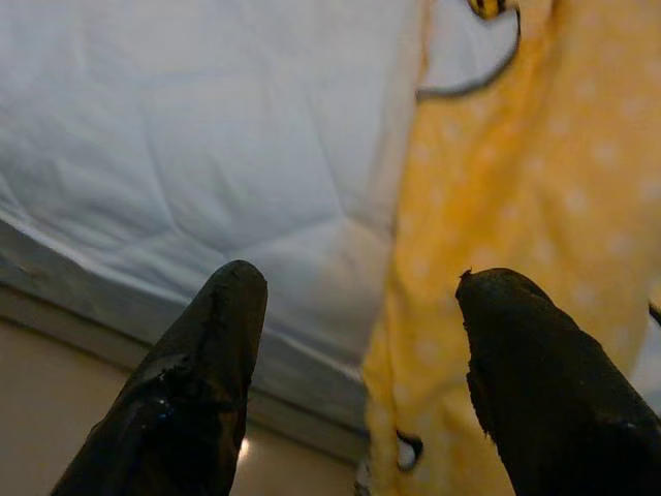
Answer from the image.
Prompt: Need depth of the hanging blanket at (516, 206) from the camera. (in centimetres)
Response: approx. 21.4 cm

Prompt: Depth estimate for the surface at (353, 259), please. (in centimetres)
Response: approx. 27.1 cm

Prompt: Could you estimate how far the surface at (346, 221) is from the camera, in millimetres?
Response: approx. 271 mm

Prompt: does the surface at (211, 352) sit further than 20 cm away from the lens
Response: no

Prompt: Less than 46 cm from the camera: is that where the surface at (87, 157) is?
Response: yes

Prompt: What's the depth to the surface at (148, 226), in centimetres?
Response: approx. 28.8 cm

